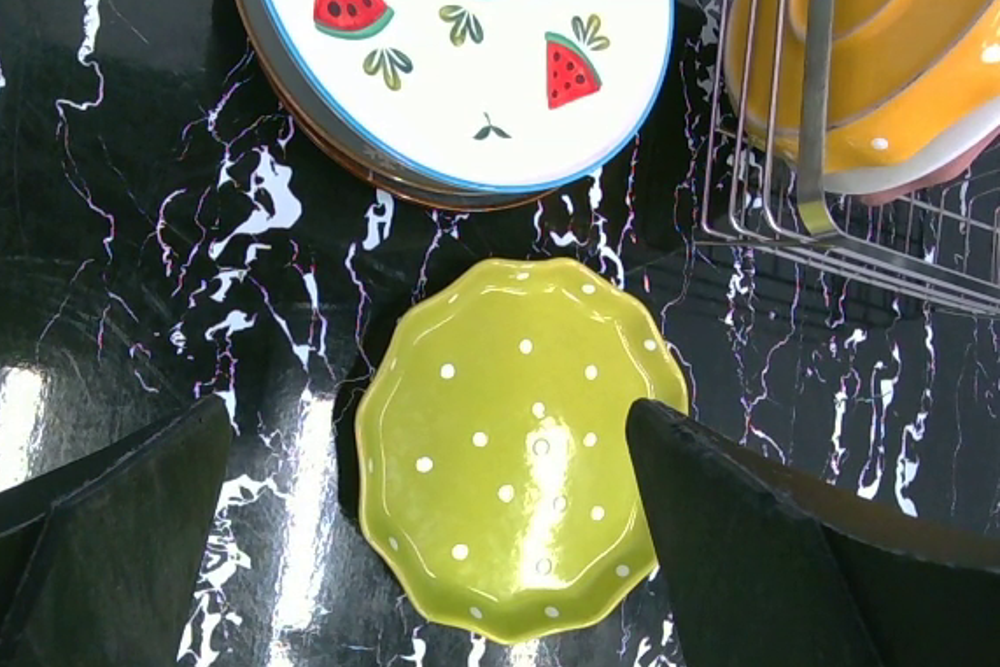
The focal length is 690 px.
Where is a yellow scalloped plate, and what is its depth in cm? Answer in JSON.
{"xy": [503, 513], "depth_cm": 35.3}
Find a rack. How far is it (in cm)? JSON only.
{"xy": [927, 245], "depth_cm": 50.6}
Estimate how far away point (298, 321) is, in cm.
32.7
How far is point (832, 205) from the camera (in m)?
0.467
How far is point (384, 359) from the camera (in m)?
0.317
